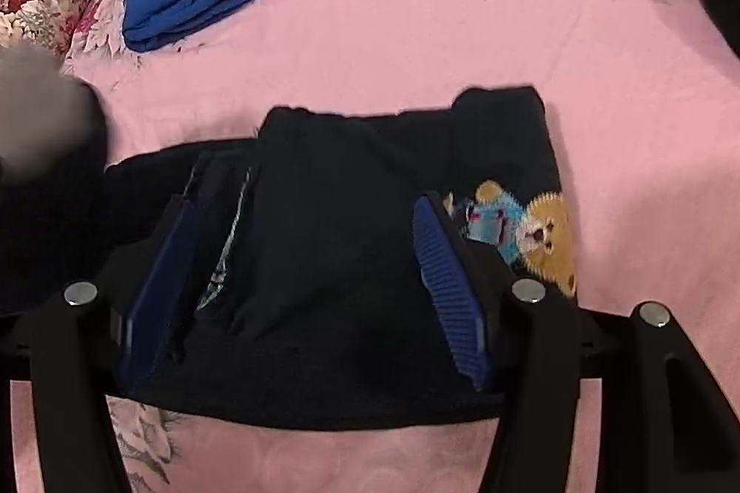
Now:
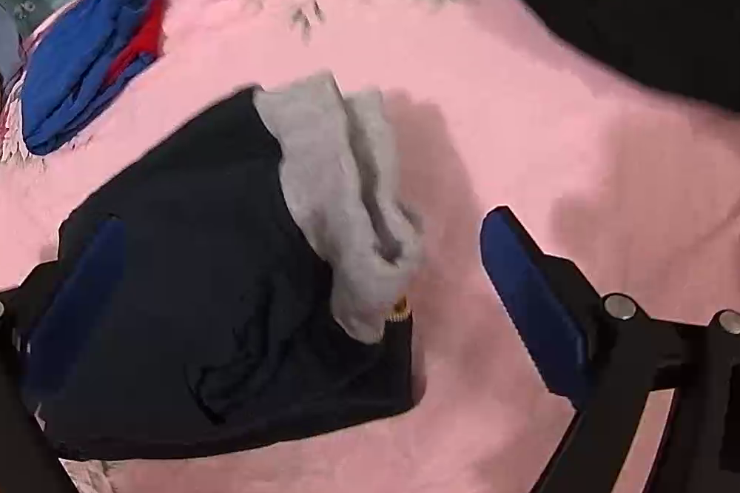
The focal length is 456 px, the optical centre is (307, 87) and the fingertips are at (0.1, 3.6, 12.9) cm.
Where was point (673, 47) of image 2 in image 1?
out of view
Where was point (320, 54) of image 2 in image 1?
[498, 12]
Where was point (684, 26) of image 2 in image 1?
out of view
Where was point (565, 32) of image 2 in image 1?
out of view
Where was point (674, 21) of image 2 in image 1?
out of view
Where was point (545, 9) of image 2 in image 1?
[729, 26]
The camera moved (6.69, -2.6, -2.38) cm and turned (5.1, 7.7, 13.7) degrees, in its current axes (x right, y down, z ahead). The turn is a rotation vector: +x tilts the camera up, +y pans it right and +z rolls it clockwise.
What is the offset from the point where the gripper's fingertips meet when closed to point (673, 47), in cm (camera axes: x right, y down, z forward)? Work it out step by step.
Same point in image 1: out of view, so can't triangulate
Depth by eye: about 15.4 cm
Right of the camera: about 16.4 cm
Down from the camera: about -1.8 cm
From the fingertips = (right, down, depth) - fingertips = (16.4, -1.8, 15.4) - (0.1, 3.6, 12.9) = (16.3, -5.4, 2.5) cm
If I closed now, would that point be between the fingertips? no
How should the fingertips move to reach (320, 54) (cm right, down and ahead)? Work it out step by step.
Same point in image 1: (498, 12)
Lens distortion: too large to triangulate
Depth by eye: about 32.1 cm
Right of the camera = (x - centre x) * depth / focal length = (320 - 307) * 32.1 / 456 = 0.9 cm
Down from the camera = (y - centre y) * depth / focal length = (54 - 87) * 32.1 / 456 = -2.3 cm
From the fingertips = (right, down, depth) - fingertips = (0.9, -2.3, 32.1) - (0.1, 3.6, 12.9) = (0.8, -5.9, 19.2) cm
If I closed now, would that point be between the fingertips? no
